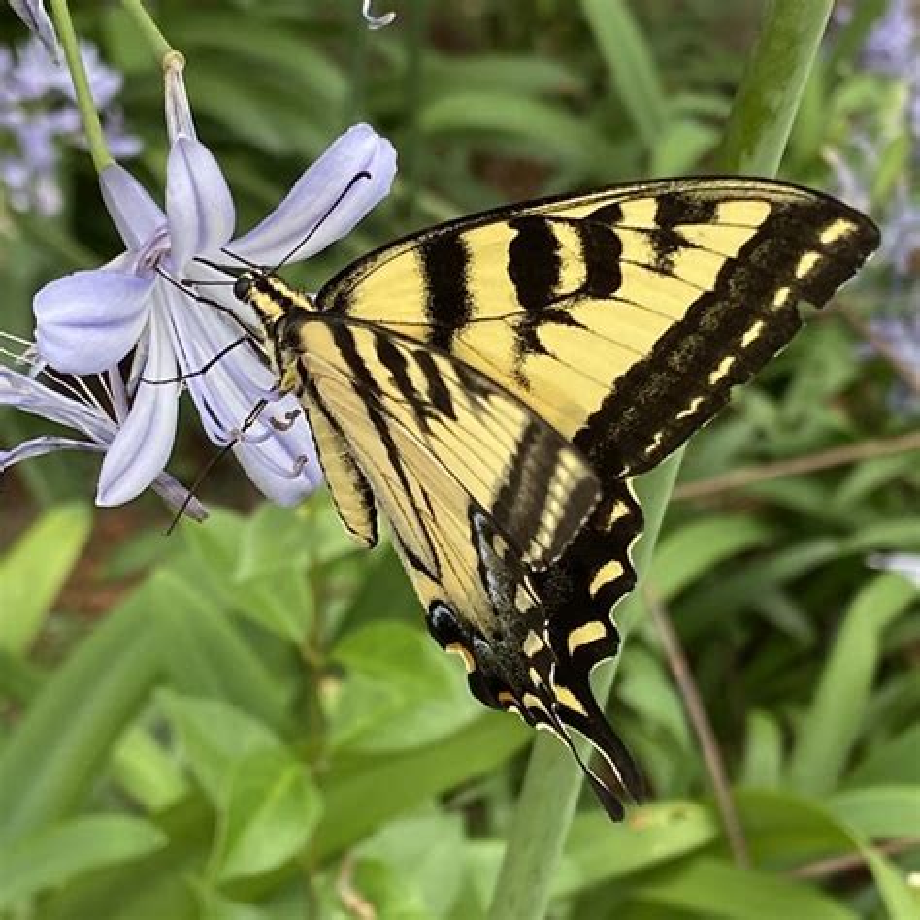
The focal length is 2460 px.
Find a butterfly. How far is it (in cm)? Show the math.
Location: (544, 406)
Endpoints: (416, 587), (713, 179)
Size in the image = √((713 − 416)² + (587 − 179)²) = 505 px
Physical size ≈ 4.6 cm
Depth = focal length × physical size ÷ size in the image = 2460 × 4.6 ÷ 505 = 22.4 cm
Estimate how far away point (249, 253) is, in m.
0.222
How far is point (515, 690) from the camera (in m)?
0.244
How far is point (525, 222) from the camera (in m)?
0.223
